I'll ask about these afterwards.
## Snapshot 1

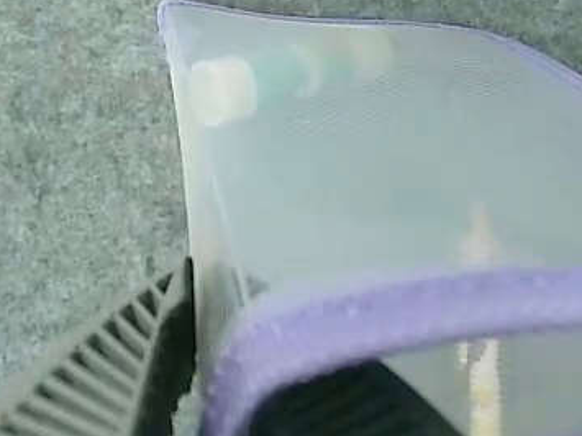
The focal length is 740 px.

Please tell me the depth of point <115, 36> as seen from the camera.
Roughly 280 mm from the viewpoint.

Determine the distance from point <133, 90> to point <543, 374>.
roughly 181 mm

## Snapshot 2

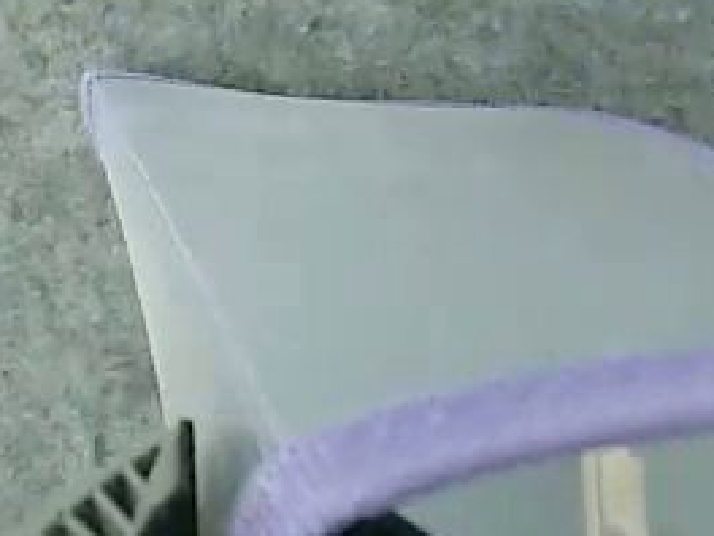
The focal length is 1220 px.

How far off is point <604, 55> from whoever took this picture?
It's 320 mm away.

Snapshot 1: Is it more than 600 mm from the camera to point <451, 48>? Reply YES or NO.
NO

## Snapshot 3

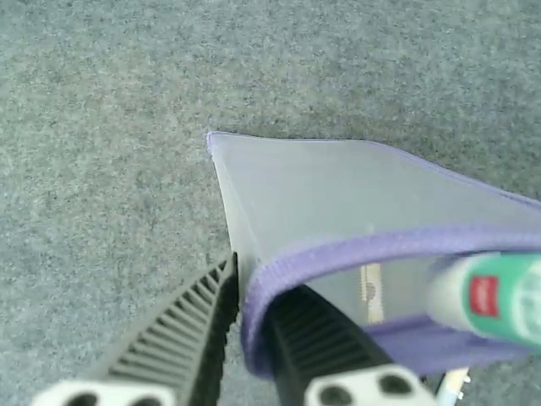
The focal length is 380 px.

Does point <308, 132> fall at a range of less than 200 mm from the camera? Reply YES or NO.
NO

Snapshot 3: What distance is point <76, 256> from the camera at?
I'd say 282 mm.

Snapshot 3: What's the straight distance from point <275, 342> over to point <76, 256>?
Close to 234 mm.

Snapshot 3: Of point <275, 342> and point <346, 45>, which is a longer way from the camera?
Point <346, 45> sits farther back.

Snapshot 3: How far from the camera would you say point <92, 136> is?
The camera is 297 mm from point <92, 136>.

